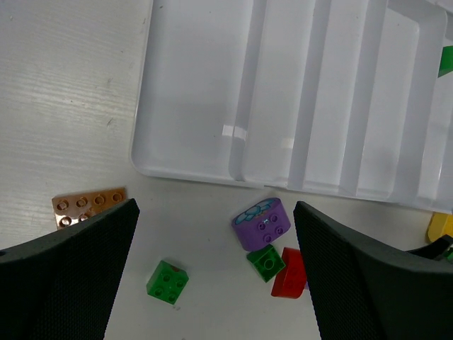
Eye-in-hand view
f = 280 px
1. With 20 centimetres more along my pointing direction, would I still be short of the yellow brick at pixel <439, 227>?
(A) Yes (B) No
B
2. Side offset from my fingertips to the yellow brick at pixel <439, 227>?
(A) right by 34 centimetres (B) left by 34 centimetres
A
